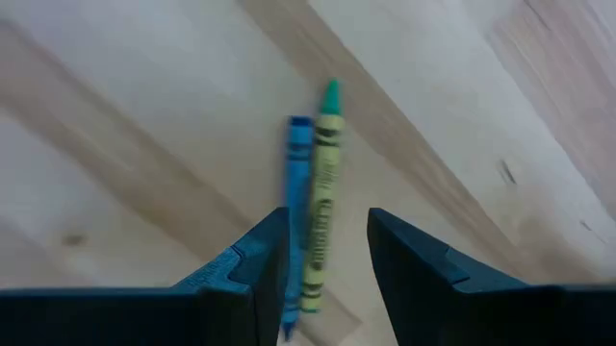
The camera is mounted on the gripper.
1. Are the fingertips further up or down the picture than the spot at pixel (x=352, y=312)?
up
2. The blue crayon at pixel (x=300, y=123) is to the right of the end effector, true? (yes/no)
no
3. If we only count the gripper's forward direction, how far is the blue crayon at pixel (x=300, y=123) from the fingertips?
1.9 cm
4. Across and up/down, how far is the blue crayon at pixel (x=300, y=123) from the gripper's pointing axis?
left: 1.3 cm and up: 3.2 cm
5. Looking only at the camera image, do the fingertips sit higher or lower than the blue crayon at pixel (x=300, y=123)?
lower
